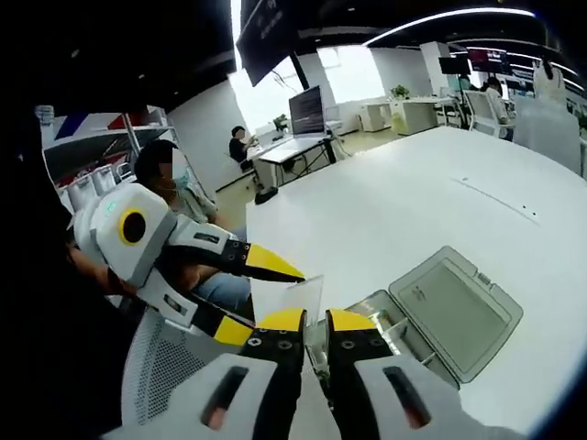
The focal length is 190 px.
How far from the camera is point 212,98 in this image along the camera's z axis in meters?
3.410

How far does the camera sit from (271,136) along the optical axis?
251.8 centimetres

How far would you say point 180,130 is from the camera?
3515 millimetres

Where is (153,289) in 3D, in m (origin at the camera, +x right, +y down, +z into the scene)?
(-0.127, 0.054, 0.115)

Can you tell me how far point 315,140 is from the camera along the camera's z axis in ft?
2.657

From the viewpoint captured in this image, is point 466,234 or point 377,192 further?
point 377,192

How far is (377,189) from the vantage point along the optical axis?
1.672ft

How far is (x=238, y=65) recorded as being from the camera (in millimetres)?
3030

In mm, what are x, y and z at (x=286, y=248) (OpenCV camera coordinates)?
(-49, 56, 432)

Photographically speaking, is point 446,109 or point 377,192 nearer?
point 377,192

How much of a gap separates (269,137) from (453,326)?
281.0cm

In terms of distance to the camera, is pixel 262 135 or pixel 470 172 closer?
pixel 470 172

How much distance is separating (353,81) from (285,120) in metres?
2.845

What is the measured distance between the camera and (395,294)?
21.3 cm

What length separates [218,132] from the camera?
3816 mm

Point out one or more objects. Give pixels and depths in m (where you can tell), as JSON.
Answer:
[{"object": "fixture", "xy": [381, 316], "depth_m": 0.228}, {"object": "person", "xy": [197, 275], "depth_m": 0.181}, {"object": "white table", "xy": [440, 211], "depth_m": 0.347}, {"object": "divider", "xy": [307, 294]}, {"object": "chair", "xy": [156, 367]}]

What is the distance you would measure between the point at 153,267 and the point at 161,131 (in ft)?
11.220

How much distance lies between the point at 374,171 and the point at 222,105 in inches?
176.92
